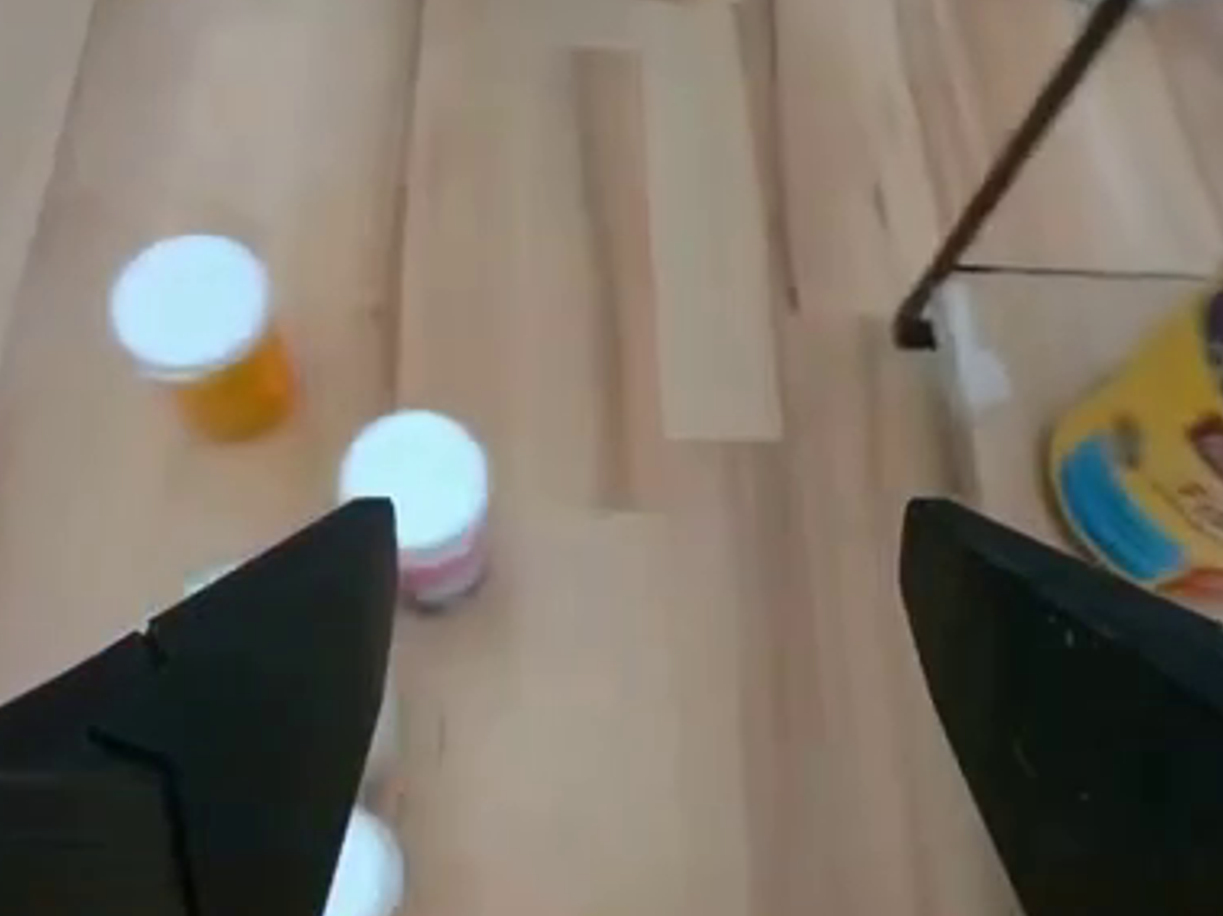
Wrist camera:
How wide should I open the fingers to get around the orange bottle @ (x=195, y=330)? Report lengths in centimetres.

approximately 3.9cm

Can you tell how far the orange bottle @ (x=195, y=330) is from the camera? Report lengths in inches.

approximately 11.9in

